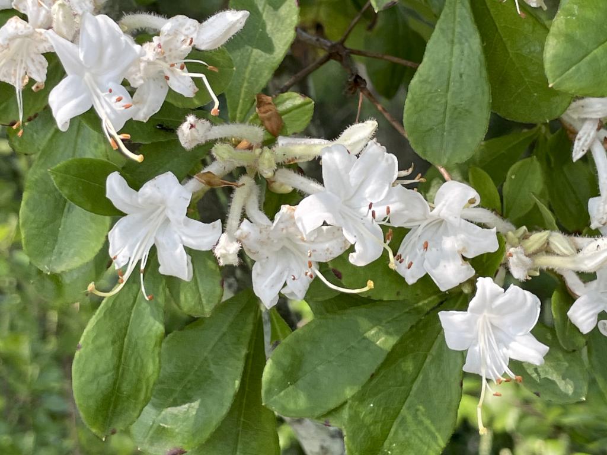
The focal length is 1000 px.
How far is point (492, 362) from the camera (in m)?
0.303
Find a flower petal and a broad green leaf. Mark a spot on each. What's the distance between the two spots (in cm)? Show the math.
Flower petal: at (172, 253), depth ≈ 28.5 cm
Broad green leaf: at (335, 356), depth ≈ 29.8 cm
Offset across the image ≈ 5.6 cm
Depth offset = 29.8 - 28.5 = 1.3 cm
Distance = sqrt(offset across the image^2 + depth offset^2) = sqrt(5.6^2 + 1.3^2) = 5.7 cm
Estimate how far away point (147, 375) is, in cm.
29.2
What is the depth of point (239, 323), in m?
0.329
